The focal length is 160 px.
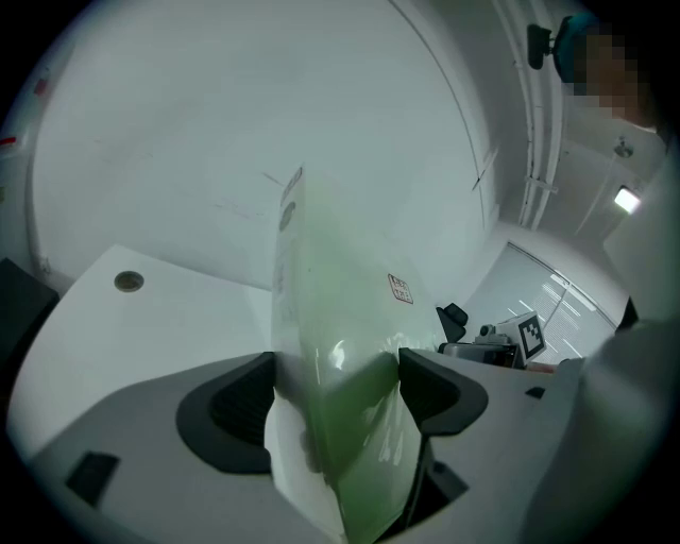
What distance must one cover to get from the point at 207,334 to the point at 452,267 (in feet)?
6.93

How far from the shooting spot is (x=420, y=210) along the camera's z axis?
921mm

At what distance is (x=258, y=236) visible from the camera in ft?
1.92

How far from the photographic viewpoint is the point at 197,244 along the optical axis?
477 mm

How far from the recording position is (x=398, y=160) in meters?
0.67

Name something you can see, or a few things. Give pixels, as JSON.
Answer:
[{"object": "sheet", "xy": [341, 350]}]

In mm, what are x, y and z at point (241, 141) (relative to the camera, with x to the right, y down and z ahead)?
(-315, -421, 381)

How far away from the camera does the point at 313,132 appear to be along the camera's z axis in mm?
461

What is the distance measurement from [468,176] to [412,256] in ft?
2.72

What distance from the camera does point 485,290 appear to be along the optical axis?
1856mm

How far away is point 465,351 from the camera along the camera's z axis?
148mm

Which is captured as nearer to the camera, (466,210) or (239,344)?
(239,344)

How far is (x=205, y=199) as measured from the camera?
1.380ft

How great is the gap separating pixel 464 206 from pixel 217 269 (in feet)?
5.93

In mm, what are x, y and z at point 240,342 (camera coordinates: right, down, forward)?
(-217, 153, 301)

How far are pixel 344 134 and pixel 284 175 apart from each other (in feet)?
0.94

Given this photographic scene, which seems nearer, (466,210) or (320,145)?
(320,145)

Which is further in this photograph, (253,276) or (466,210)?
(466,210)
